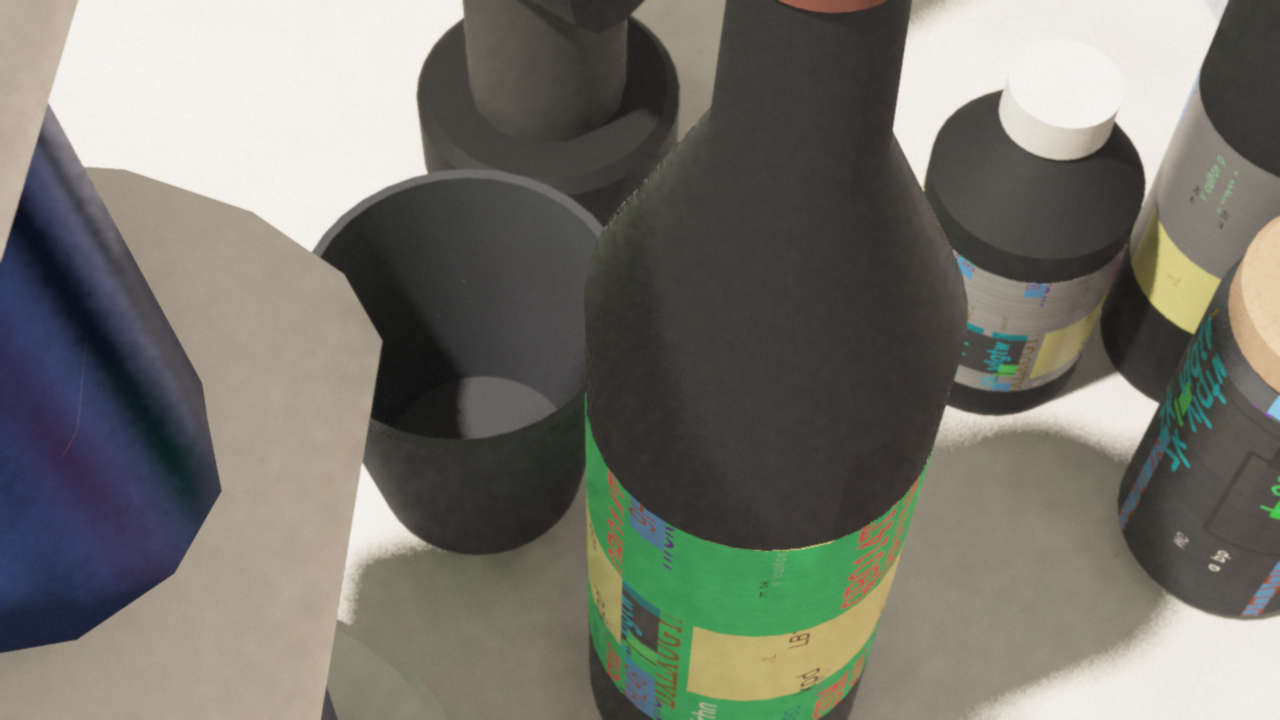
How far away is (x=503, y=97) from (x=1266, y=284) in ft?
0.769

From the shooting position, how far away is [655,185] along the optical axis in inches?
13.50

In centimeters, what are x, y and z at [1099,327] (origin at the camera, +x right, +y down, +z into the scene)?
(14.6, -1.0, 58.7)

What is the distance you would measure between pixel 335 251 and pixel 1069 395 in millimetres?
231

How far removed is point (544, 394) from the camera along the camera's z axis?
564mm

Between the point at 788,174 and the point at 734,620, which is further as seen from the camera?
the point at 734,620

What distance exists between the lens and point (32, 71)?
0.692 feet

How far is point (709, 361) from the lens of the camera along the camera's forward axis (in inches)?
13.27

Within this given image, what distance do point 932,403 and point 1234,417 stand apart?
0.141 m

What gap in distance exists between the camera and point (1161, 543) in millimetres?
520

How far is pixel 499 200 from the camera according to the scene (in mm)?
511

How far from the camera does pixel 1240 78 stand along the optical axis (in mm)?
464

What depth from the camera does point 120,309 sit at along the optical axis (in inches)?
10.26

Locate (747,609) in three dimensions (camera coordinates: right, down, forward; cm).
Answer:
(2.3, 5.4, 40.1)

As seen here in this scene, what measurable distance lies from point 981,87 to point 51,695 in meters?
0.443

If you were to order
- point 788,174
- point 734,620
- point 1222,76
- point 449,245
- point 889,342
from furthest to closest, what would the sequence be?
point 449,245
point 1222,76
point 734,620
point 889,342
point 788,174

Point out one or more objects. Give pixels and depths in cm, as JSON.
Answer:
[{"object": "bottle", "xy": [1034, 220], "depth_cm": 49.4}]

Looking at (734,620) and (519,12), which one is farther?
(519,12)
